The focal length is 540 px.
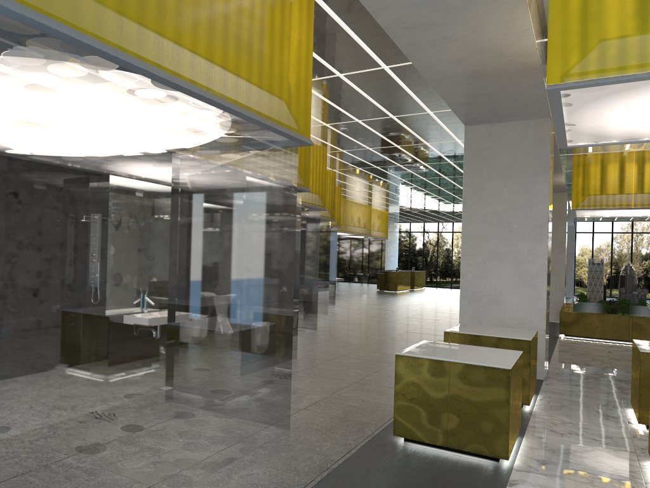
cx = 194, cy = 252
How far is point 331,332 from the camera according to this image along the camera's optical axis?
1706 cm

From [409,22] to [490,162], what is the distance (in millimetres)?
6149

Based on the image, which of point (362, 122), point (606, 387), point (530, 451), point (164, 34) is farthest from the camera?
point (362, 122)

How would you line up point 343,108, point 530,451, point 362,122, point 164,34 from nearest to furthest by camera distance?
1. point 164,34
2. point 530,451
3. point 343,108
4. point 362,122

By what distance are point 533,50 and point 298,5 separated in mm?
3546

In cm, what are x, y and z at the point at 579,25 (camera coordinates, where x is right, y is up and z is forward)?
(384, 224, 537)

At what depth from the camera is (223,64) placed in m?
5.56

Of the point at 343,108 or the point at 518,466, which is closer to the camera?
the point at 518,466

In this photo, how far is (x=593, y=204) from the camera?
16993 millimetres

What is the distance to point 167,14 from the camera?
4.80 meters

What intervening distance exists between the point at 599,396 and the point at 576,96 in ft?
21.9

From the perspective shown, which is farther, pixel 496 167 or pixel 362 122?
pixel 362 122

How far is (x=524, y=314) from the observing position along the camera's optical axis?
11.3 metres

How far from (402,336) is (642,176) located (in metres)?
8.64

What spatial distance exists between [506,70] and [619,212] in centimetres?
1303

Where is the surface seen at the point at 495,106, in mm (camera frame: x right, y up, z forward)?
(5823, 2803, 10425)

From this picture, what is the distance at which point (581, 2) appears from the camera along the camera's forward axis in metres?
5.37

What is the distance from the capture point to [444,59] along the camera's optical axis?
8.10m

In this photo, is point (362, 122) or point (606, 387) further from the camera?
point (362, 122)

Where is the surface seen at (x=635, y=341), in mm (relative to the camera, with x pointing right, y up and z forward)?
(7163, -1445, 8779)

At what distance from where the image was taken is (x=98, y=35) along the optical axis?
4.13 meters

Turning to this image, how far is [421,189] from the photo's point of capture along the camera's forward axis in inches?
1057

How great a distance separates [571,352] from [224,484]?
13469mm
